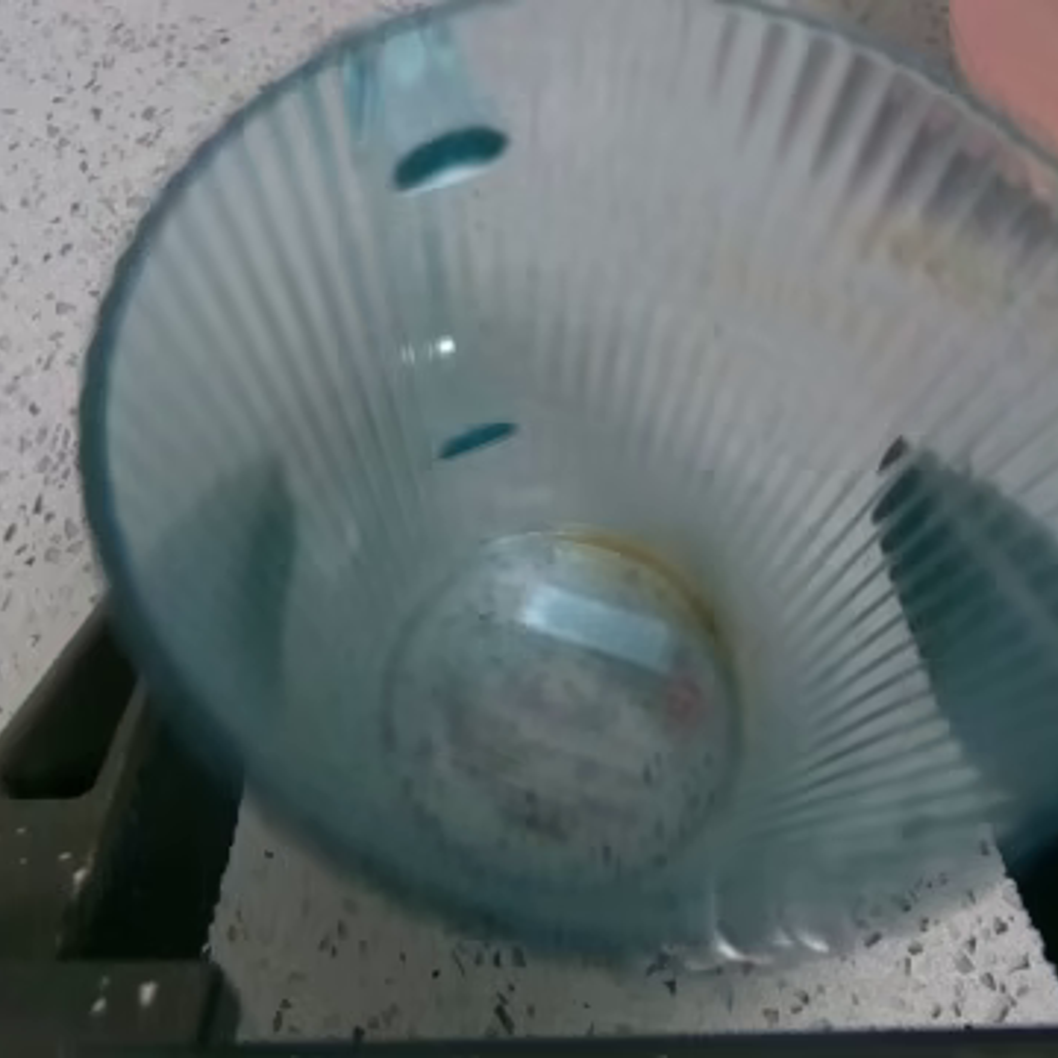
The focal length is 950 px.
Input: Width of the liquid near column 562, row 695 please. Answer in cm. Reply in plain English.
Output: roughly 5.7 cm
